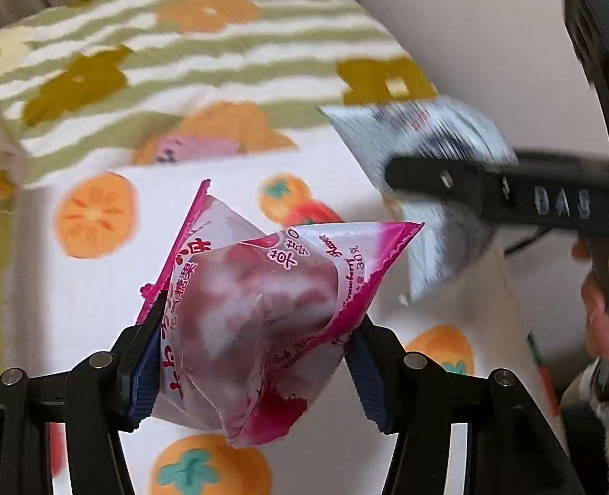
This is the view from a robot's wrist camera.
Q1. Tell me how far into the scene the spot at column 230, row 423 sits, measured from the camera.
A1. 9.1 centimetres.

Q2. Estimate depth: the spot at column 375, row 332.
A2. 9.4 centimetres.

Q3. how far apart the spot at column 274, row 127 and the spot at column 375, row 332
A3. 50.3 centimetres.

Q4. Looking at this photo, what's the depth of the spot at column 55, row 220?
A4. 22.2 centimetres.

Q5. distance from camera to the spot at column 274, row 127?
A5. 53.4 centimetres.

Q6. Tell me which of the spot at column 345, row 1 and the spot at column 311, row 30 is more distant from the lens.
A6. The spot at column 345, row 1.

